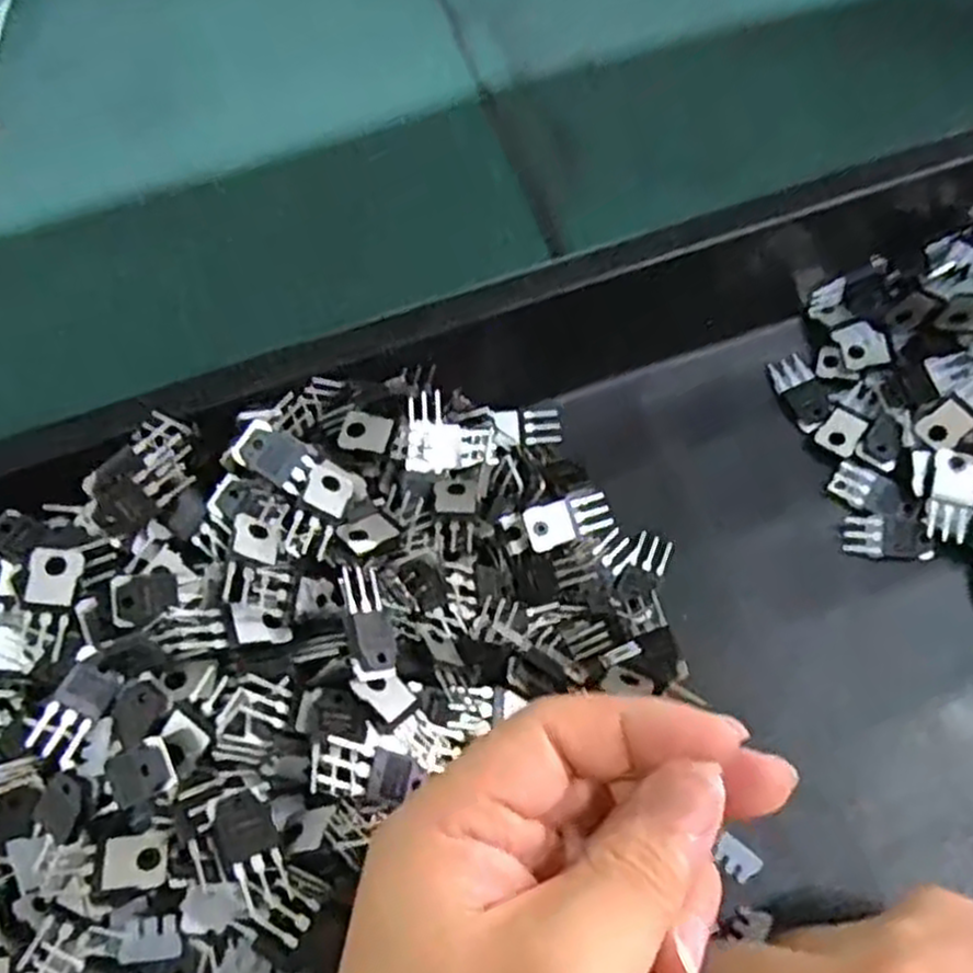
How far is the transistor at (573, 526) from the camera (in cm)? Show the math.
Edges: (526, 534), (608, 505)
Actual span ~ 3.3 cm
Span in pixels = sqrt((608 - 526)**2 + (534 - 505)**2) = 87 px
Focal length ~ 840 px
Depth = focal length * actual span / span in pixels = 840 * 3.3 / 87 = 31.9 cm
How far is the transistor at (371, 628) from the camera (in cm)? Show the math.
Edges: (354, 566), (378, 678)
Actual span ~ 3.5 cm
Span in pixels = sqrt((378 - 354)**2 + (678 - 566)**2) = 115 px
Depth = focal length * actual span / span in pixels = 840 * 3.5 / 115 = 25.6 cm
